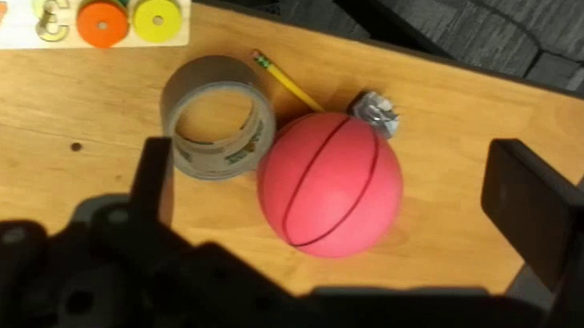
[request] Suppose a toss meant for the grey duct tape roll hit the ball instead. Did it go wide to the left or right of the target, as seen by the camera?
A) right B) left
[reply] A) right
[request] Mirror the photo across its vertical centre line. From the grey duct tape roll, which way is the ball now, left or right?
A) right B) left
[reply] B) left
